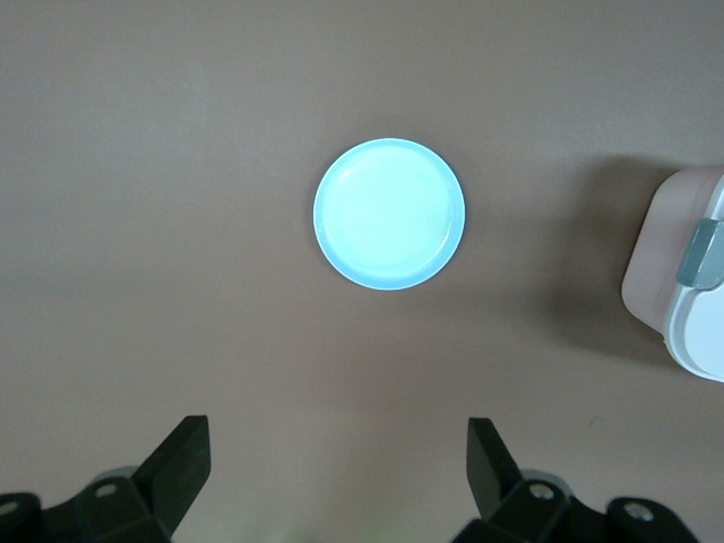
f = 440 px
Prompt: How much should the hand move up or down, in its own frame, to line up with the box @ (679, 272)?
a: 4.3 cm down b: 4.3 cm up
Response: b: 4.3 cm up

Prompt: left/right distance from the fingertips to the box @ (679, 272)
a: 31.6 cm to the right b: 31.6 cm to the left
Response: a: 31.6 cm to the right

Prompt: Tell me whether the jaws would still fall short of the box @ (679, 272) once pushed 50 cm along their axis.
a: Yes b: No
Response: b: No

